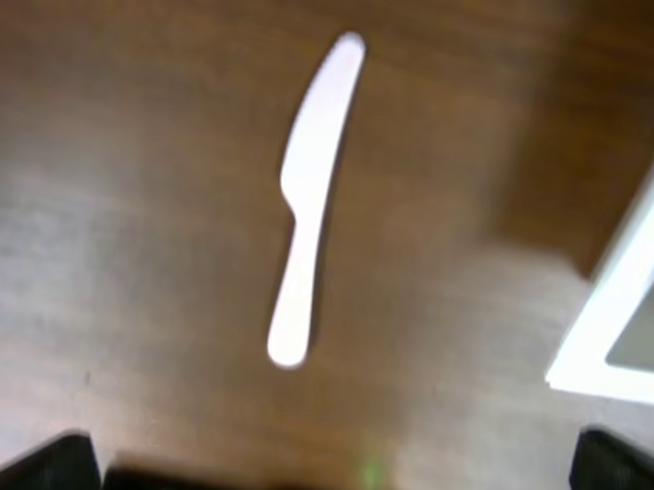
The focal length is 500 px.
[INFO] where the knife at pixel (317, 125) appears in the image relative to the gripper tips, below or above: above
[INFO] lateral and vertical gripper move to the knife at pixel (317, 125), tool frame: left: 1 cm; up: 4 cm
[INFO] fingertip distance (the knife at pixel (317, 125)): 16 cm
